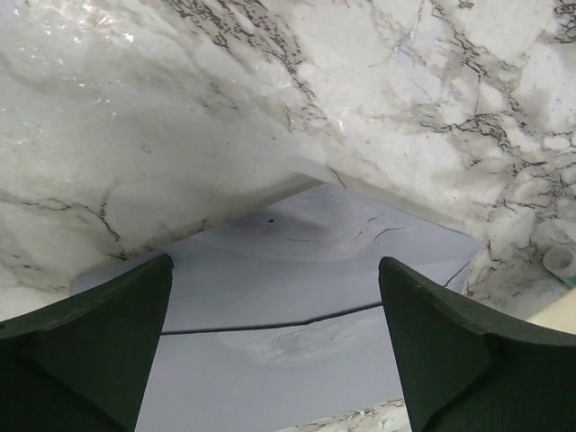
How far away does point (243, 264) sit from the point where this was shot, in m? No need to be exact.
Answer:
0.17
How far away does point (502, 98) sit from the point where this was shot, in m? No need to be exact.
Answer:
0.19
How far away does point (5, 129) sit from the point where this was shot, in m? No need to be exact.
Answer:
0.12
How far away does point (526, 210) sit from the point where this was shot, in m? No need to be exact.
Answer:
0.23
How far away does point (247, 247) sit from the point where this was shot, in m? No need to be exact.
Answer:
0.17
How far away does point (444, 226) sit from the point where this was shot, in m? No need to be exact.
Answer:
0.21
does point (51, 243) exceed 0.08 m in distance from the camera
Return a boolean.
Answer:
true
